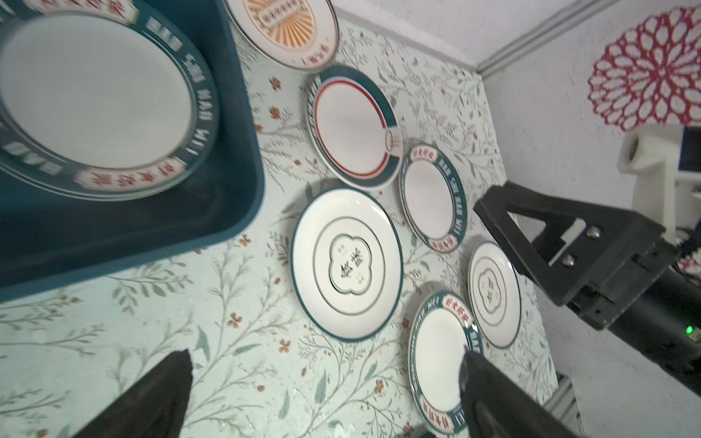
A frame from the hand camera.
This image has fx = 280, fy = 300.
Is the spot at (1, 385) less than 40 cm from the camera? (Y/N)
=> Y
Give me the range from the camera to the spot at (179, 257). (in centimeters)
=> 25.6 cm
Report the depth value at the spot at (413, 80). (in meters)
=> 0.560 m
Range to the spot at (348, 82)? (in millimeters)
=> 425 mm
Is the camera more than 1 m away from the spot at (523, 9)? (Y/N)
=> N
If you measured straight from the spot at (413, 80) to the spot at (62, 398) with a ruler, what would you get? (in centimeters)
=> 62.4 cm
